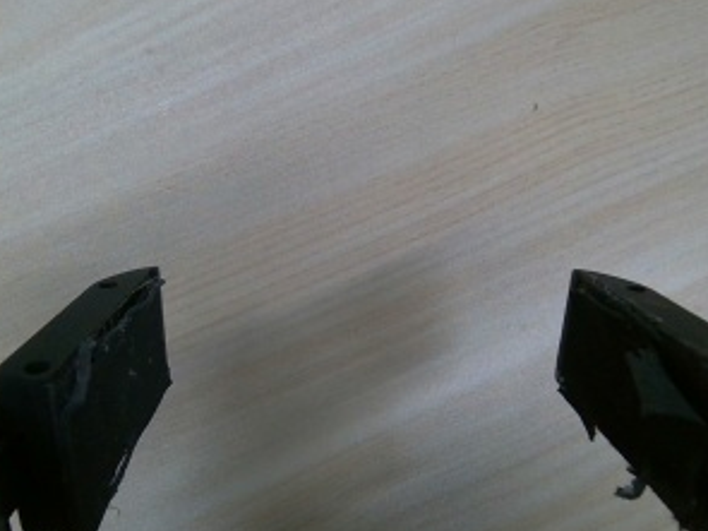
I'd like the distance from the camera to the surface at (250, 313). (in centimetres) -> 12.6
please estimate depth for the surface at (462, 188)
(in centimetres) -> 13.6
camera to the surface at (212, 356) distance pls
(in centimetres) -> 12.3
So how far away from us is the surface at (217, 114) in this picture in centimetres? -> 12.6
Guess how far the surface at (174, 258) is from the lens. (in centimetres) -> 12.3
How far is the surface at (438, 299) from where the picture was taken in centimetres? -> 13.4
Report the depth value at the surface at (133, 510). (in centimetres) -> 11.8
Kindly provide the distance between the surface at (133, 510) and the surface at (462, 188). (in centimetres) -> 11.2
